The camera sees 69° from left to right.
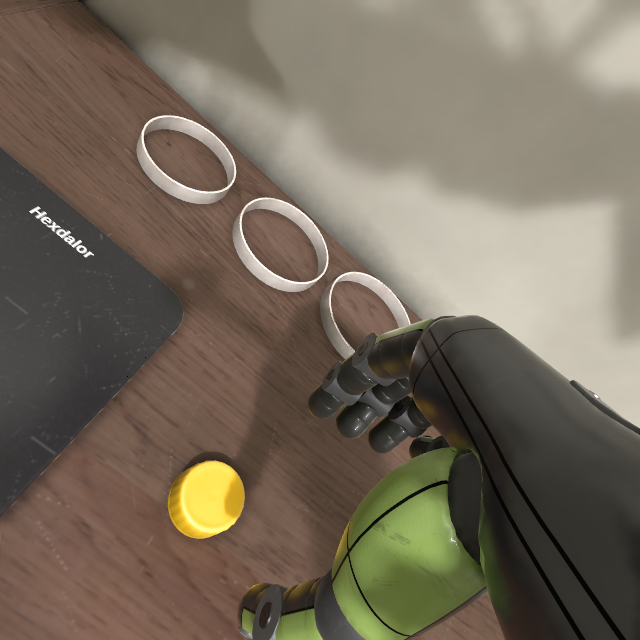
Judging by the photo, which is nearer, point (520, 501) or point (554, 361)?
point (520, 501)

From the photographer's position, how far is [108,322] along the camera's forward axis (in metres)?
0.262

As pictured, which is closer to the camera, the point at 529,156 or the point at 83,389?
the point at 83,389

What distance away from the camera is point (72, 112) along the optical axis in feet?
1.104

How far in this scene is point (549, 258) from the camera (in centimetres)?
37.9

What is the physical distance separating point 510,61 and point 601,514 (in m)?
0.322

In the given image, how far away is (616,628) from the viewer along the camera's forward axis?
0.059 m

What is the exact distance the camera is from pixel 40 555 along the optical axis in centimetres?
21.3

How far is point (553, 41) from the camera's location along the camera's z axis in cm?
29.1

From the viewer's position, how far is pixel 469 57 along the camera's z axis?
313 mm

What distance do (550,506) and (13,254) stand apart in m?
0.275

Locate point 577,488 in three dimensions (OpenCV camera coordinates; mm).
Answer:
(40, 26, 72)

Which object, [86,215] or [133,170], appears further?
[133,170]

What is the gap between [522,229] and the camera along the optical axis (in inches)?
14.67

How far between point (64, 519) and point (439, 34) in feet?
1.194

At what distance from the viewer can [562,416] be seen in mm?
87

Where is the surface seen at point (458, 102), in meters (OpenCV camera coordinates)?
(0.099, -0.156, 0.333)

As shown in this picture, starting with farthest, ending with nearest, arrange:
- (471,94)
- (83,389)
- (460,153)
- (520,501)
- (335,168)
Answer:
(335,168), (460,153), (471,94), (83,389), (520,501)

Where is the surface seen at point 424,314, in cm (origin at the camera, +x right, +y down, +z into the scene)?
(10.5, -0.6, 46.4)

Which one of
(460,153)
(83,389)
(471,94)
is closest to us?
(83,389)

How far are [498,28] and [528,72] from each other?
34 mm

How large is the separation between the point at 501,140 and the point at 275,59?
0.184 m

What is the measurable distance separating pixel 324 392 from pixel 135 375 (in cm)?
13.3
